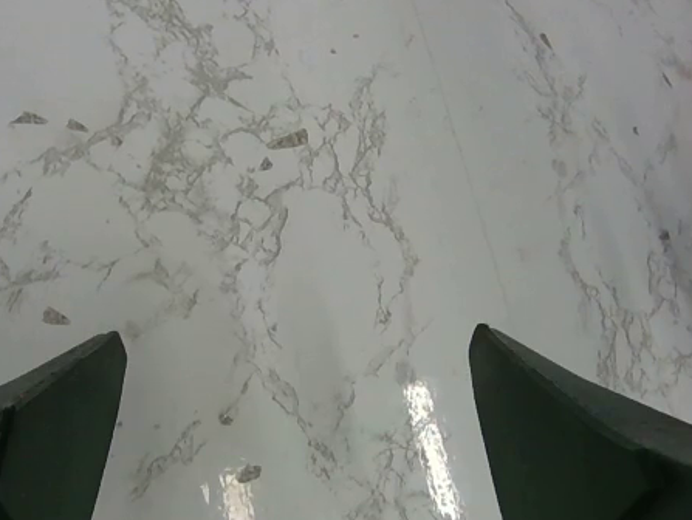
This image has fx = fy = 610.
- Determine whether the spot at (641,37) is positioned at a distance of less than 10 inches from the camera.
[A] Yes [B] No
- B
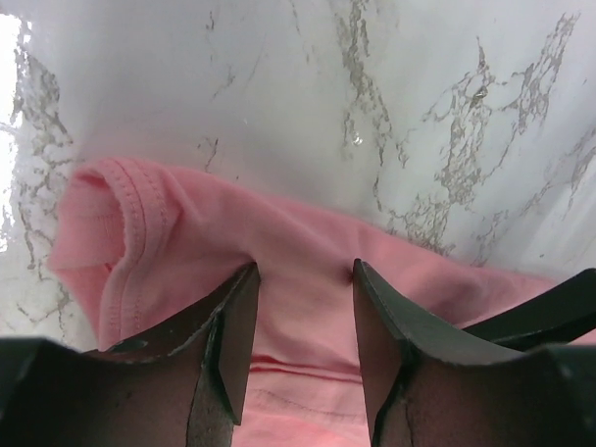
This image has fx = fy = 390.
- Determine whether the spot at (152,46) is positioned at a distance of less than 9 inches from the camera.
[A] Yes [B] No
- A
